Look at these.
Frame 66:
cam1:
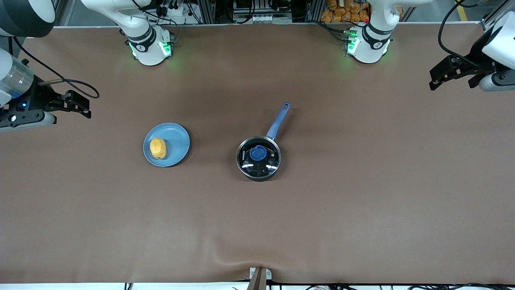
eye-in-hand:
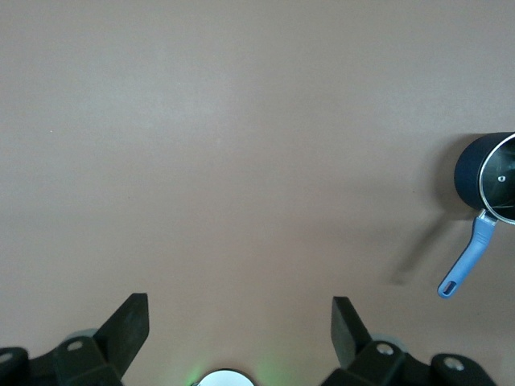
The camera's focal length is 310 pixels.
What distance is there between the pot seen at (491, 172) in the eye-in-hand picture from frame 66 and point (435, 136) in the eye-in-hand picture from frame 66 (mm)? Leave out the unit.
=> 122
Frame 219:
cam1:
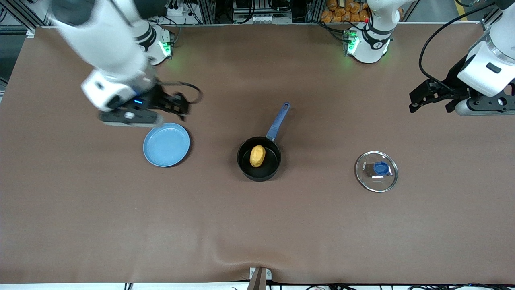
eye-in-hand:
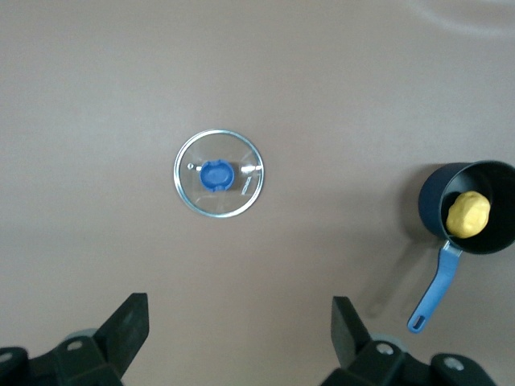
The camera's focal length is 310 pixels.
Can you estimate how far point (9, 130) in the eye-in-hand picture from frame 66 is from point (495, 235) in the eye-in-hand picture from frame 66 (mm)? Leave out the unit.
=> 1040
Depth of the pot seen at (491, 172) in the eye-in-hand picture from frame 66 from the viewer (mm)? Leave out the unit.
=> 594
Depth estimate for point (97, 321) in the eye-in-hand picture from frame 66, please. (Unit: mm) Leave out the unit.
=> 720
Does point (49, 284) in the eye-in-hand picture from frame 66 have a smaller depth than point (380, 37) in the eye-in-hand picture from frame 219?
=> no
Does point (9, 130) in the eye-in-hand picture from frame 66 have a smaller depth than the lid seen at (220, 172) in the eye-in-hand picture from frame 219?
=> no
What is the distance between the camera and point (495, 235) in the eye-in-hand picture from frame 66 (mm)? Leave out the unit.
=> 647
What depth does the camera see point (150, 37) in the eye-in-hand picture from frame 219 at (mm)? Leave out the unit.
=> 578
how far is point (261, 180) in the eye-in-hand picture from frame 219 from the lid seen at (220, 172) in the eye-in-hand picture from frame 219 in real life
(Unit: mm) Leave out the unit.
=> 95
